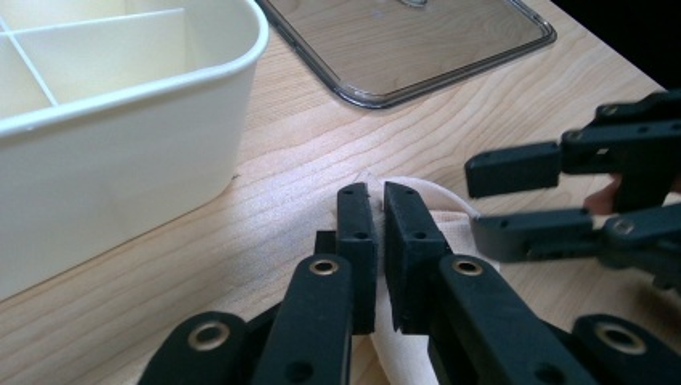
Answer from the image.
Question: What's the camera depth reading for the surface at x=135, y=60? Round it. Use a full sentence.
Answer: Seen from the camera, the surface at x=135, y=60 lies at a depth of 14cm.

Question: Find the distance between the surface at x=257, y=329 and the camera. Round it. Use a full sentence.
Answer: From where the picture was taken, the surface at x=257, y=329 is about 6cm away.

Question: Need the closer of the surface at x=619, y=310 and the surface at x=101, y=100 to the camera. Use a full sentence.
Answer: Weighing the surface at x=619, y=310 against the surface at x=101, y=100 for camera distance, the nearer is the surface at x=101, y=100.

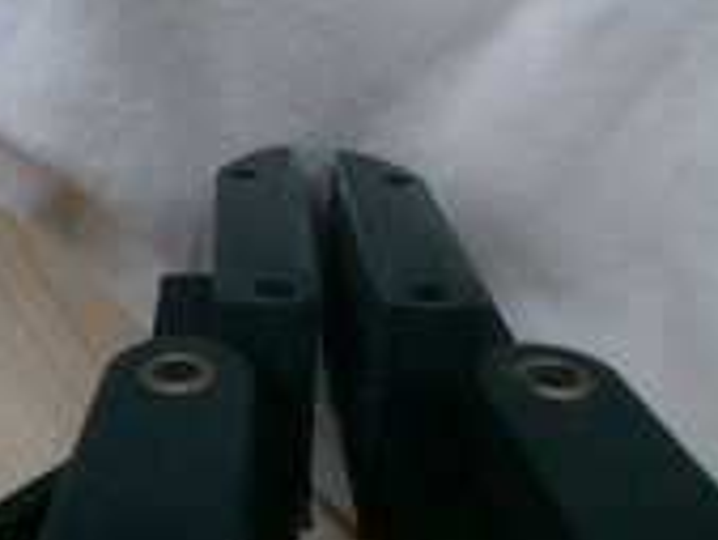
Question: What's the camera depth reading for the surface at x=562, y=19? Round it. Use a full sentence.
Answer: Seen from the camera, the surface at x=562, y=19 lies at a depth of 12cm.

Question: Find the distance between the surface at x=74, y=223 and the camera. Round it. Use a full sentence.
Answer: From where the picture was taken, the surface at x=74, y=223 is about 10cm away.

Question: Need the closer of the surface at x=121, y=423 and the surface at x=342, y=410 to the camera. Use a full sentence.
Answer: Weighing the surface at x=121, y=423 against the surface at x=342, y=410 for camera distance, the nearer is the surface at x=121, y=423.

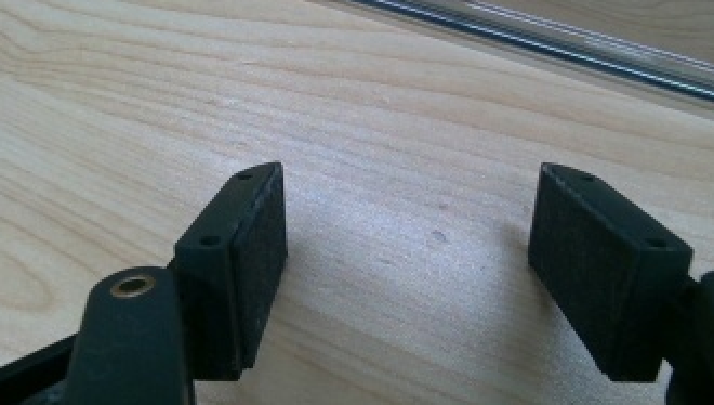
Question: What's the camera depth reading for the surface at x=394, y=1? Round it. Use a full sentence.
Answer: Seen from the camera, the surface at x=394, y=1 lies at a depth of 14cm.

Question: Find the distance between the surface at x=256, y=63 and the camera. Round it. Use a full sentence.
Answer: From where the picture was taken, the surface at x=256, y=63 is about 13cm away.

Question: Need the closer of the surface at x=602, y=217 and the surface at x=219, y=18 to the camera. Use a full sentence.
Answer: Weighing the surface at x=602, y=217 against the surface at x=219, y=18 for camera distance, the nearer is the surface at x=602, y=217.

